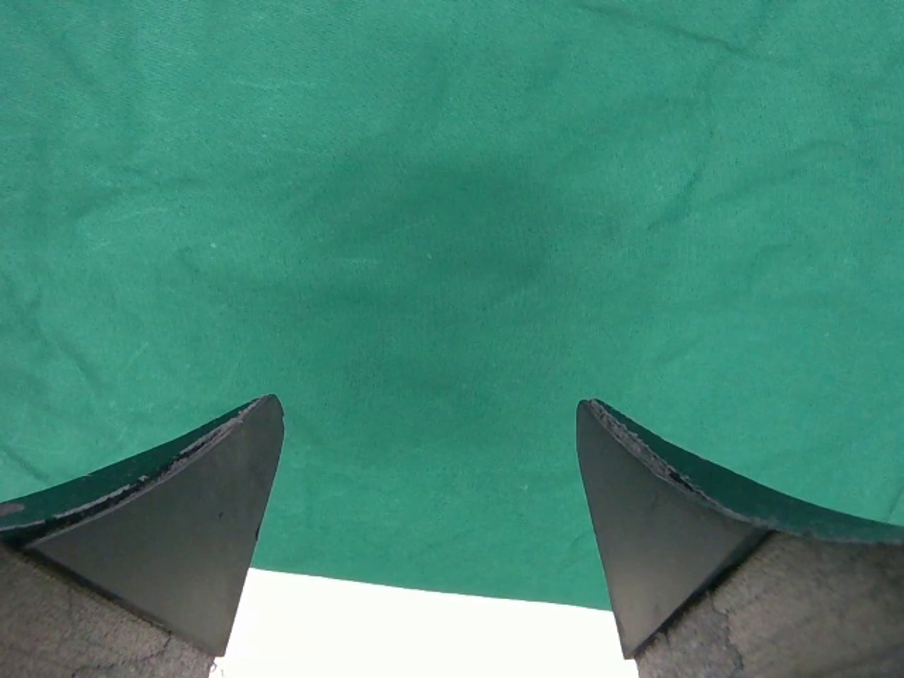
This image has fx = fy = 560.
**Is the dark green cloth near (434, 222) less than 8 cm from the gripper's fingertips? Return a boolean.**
false

